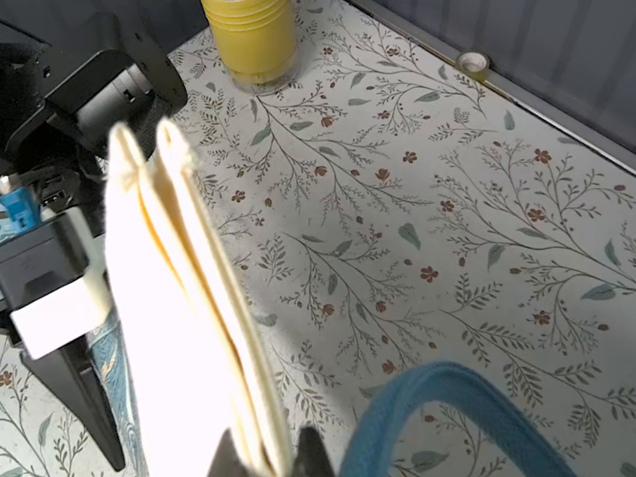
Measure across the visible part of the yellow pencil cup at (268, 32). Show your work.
Actual size ≈ 10.2 cm
Edges: (217, 47), (296, 25)
Size in the image = √((296 − 217)² + (47 − 25)²) = 82 px
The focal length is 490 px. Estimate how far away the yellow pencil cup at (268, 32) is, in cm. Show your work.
Depth = focal length × actual size ÷ size in the image = 490 × 10.2 ÷ 82 = 61.0 cm
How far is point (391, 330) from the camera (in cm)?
47.9
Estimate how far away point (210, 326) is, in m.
0.08
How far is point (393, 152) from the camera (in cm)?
59.4
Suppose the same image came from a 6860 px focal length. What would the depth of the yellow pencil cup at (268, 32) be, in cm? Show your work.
Depth = focal length × actual size ÷ size in the image = 6860 × 10.2 ÷ 82 = 853.3 cm
